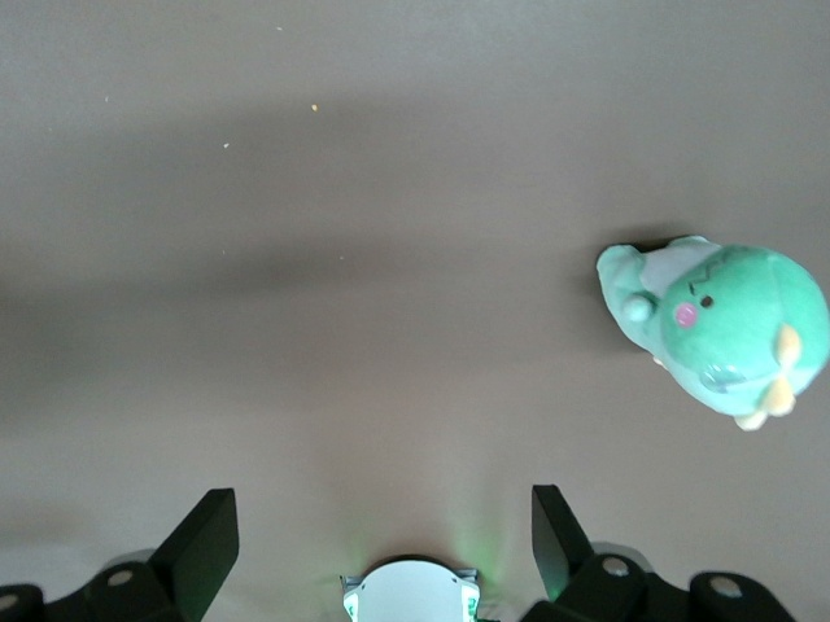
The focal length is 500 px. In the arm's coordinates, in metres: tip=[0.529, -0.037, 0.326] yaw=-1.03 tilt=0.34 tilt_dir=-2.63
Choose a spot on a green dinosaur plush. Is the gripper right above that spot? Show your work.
Green dinosaur plush: pixel (733, 318)
Going straight down, the gripper lands at: (405, 219)
Gap right in the picture ≈ 0.215 m
Gap up in the picture ≈ -0.022 m
Picture right, in the arm's axes = (cos(yaw), sin(yaw)) = (cos(-1.03), sin(-1.03)) = (0.515, -0.857)
Picture up, in the arm's axes = (-sin(yaw), cos(yaw)) = (0.857, 0.515)
Move = gap right × picture right + gap up × picture up = 0.215 × (0.515, -0.857) + (-0.022) × (0.857, 0.515) = (0.092, -0.196) m
New position = tip + move = (0.529, -0.037) + (0.092, -0.196) = (0.621, -0.233) m
Length of the move = √(0.092² + (-0.196)²) = 0.217 m
Lined up (within 0.02 m)? 0.217 ≥ 0.02, so no
